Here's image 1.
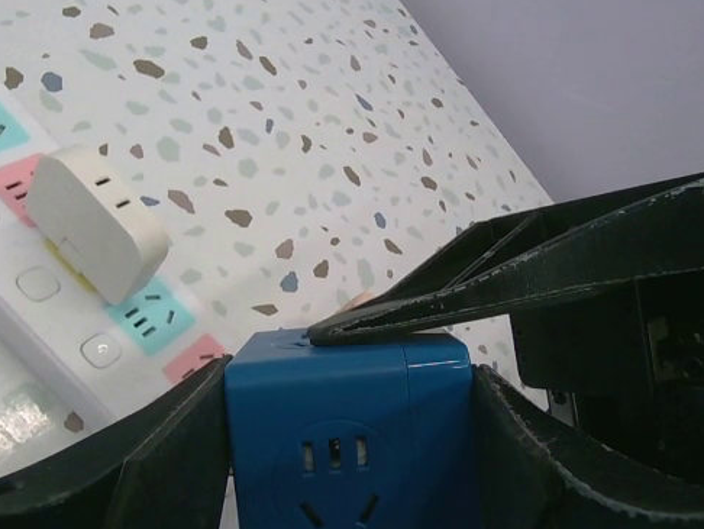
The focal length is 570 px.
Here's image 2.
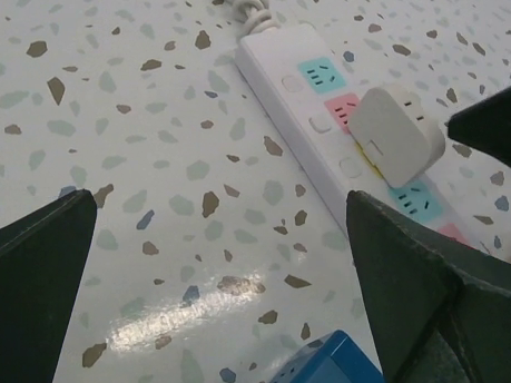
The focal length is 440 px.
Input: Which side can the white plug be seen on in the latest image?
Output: right
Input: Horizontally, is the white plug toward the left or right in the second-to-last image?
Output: left
